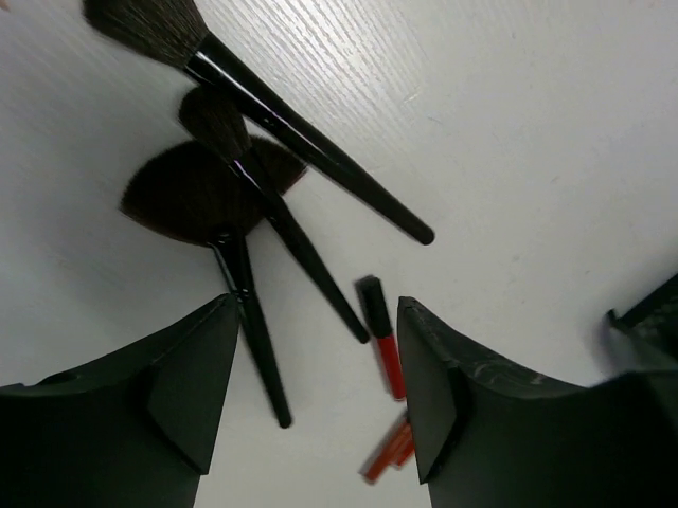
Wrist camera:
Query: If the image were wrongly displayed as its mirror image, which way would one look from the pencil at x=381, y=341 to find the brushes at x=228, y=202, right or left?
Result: Right.
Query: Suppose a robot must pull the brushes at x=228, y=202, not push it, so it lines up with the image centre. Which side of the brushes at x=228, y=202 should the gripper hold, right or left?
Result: Right.
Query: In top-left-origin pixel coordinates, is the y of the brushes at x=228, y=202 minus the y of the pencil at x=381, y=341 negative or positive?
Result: Negative.
